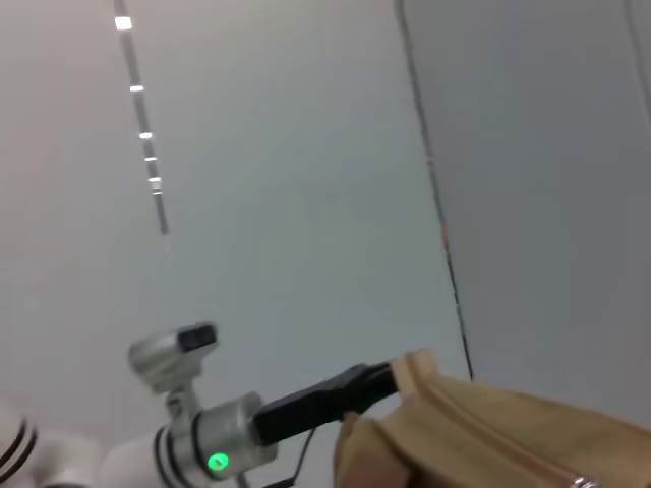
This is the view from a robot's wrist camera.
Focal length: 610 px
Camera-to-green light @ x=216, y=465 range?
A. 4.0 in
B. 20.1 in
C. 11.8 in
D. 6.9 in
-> B.
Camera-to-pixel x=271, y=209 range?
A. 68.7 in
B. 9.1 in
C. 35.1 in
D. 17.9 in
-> C.
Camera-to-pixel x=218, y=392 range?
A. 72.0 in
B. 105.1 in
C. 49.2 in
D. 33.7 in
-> D.
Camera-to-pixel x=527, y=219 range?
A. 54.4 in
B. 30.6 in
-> B.
